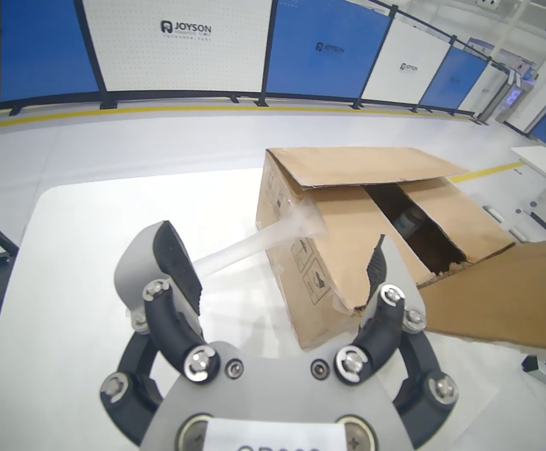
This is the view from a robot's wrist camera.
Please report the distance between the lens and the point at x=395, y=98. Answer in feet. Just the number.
9.4
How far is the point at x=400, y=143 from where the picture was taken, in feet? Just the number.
7.3
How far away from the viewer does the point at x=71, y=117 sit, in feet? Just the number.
5.4
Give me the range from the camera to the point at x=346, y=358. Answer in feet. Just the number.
0.2
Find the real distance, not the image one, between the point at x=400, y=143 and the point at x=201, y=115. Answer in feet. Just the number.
7.0
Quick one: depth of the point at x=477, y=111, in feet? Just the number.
12.0
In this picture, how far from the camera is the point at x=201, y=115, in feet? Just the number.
6.5
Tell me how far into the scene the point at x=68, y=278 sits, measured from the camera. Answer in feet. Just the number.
0.9
